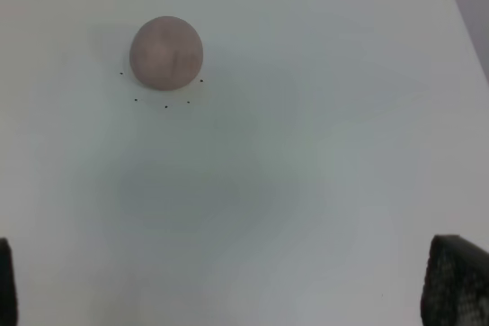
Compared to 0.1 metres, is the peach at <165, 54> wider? no
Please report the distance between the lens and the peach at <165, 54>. approx. 0.472 metres
